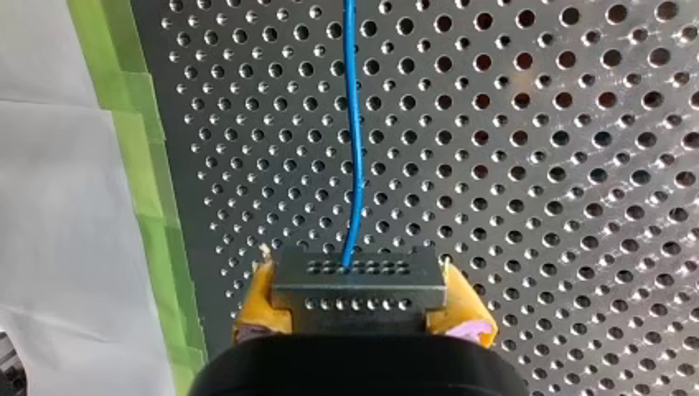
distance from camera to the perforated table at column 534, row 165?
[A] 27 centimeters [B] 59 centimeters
A
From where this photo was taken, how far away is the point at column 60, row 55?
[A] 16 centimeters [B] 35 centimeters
B
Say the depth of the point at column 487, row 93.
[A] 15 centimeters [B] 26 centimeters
B
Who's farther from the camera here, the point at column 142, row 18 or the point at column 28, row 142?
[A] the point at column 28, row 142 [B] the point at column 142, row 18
A
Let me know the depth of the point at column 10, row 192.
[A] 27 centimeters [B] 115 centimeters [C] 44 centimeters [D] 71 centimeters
C
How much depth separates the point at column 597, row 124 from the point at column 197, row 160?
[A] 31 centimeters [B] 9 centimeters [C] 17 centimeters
B
